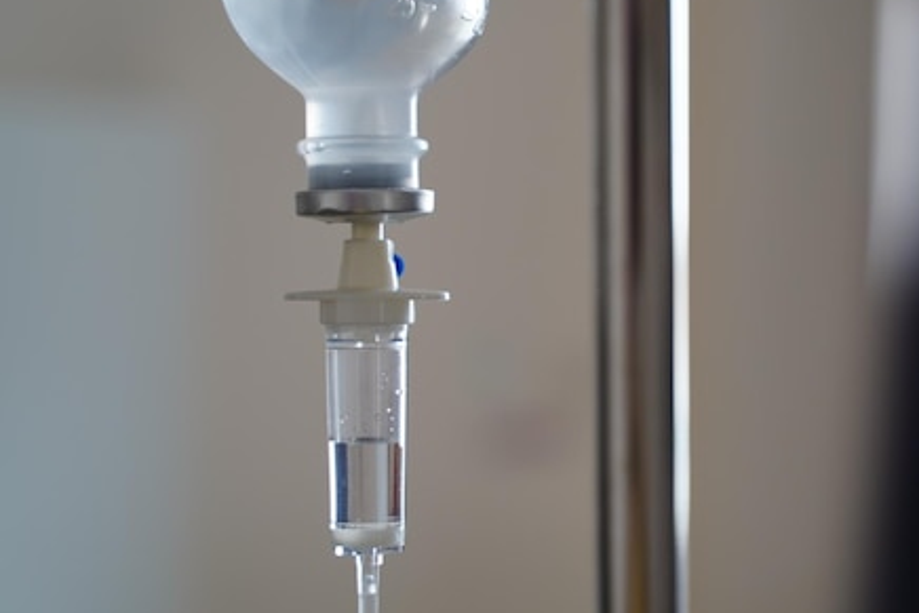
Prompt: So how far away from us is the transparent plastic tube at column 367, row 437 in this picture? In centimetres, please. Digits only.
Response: 49.1

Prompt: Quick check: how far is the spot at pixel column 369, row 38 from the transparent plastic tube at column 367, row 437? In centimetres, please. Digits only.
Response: 8.7

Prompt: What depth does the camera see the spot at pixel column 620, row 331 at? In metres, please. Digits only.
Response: 0.354

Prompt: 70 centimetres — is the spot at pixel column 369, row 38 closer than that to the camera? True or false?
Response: true

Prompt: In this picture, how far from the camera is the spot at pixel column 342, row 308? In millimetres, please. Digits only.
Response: 484

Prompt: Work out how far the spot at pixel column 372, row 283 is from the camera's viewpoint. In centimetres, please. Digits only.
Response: 48.4

